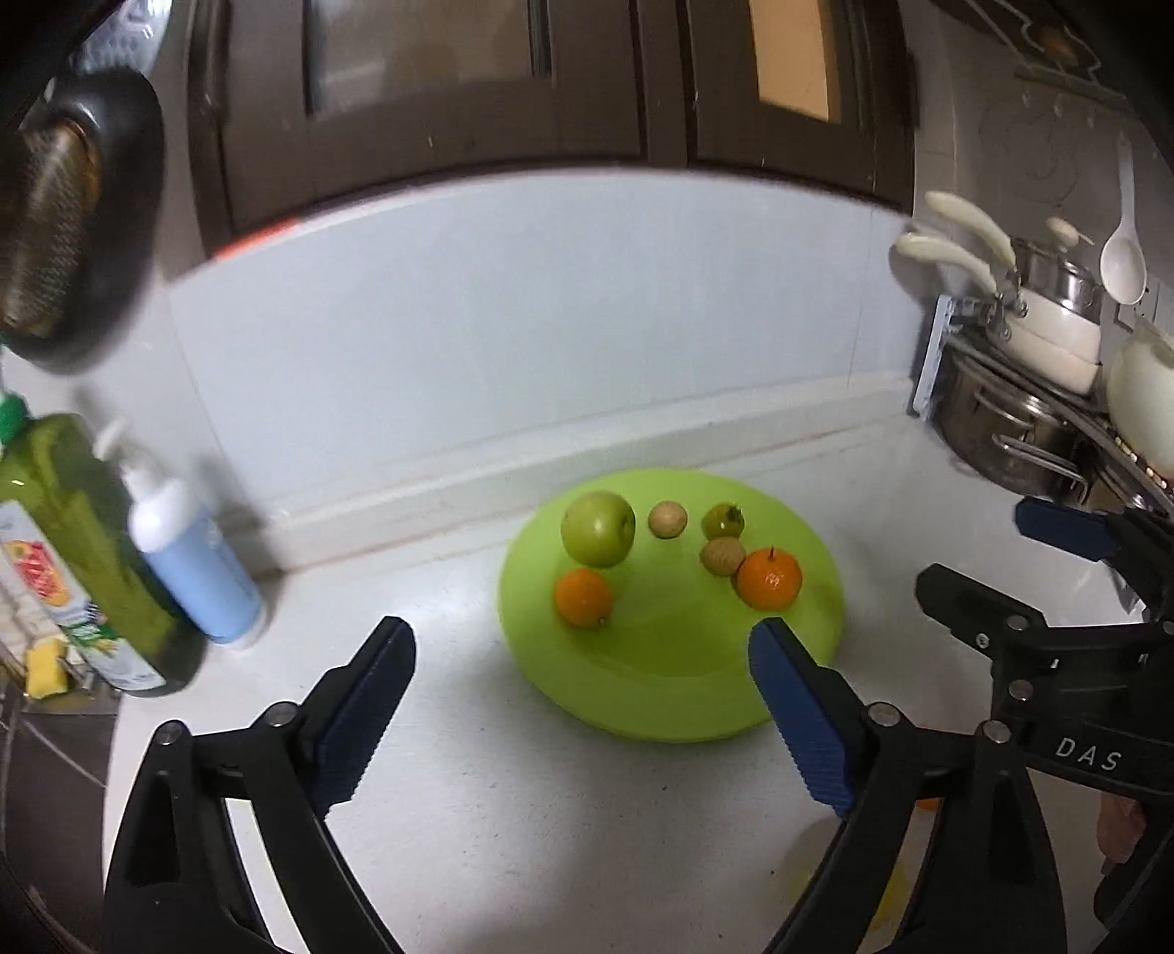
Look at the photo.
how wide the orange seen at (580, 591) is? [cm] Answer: ~3.4 centimeters
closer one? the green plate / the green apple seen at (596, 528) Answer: the green plate
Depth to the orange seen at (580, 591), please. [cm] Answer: ~25.8 centimeters
